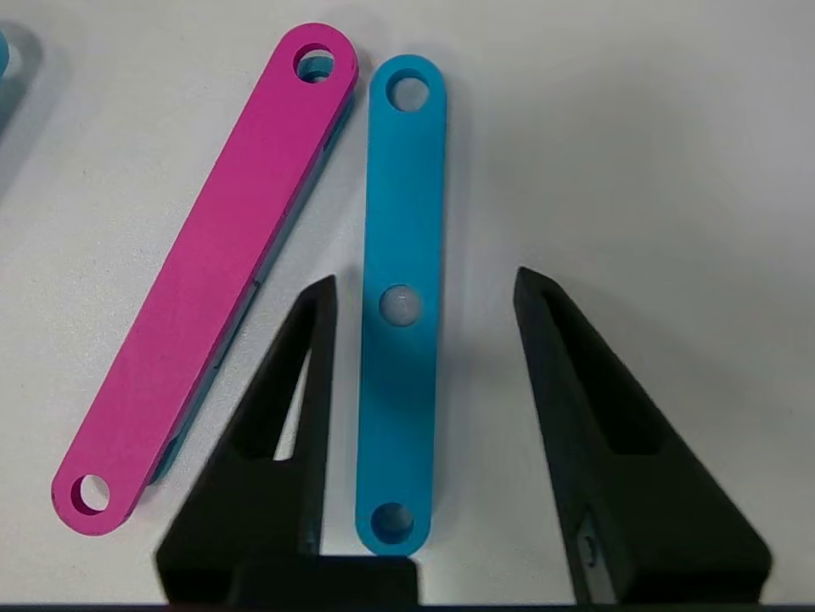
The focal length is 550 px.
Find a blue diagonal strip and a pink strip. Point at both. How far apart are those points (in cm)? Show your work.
Blue diagonal strip: at (401, 306), depth ≈ 13.2 cm
Pink strip: at (210, 273), depth ≈ 12.7 cm
Difference across the image ≈ 4.5 cm
Depth difference = 13.2 - 12.7 = 0.5 cm
Distance = sqrt(difference across the image^2 + depth difference^2) = sqrt(4.5^2 + 0.5^2) = 4.5 cm
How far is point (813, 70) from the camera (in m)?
0.130
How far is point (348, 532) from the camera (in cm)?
13.5
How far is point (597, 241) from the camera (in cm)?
13.3
